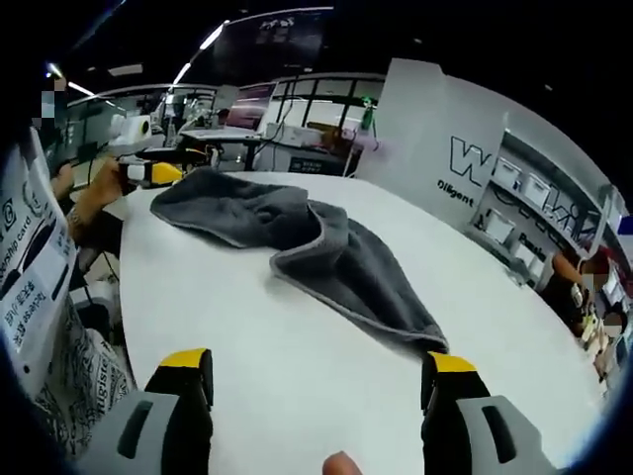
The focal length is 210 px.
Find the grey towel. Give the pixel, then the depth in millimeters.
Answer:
[316, 242], 221 millimeters

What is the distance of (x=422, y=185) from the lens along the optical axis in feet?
7.397

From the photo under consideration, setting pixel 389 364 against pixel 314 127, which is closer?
pixel 389 364

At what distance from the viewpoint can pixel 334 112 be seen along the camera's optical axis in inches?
132.02

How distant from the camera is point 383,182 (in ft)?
8.418

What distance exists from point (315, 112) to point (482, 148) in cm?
330.1

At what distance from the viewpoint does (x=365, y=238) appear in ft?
1.005

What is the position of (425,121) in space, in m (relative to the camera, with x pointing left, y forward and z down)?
(-1.360, 1.972, -1.676)

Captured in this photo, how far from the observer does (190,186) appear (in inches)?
14.18

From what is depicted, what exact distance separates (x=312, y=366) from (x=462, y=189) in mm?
2634

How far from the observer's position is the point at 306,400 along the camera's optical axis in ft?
0.446

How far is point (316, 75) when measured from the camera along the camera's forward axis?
3241 mm

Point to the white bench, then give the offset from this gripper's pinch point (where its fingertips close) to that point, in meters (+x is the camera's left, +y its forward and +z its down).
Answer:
(247, 346), offset (0.074, 0.038, 0.027)

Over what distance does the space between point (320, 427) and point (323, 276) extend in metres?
0.178

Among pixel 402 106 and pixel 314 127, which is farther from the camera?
pixel 314 127

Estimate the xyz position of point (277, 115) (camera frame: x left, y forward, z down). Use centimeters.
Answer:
(101.5, 431.2, -348.0)

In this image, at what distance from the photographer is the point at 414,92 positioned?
1892 mm
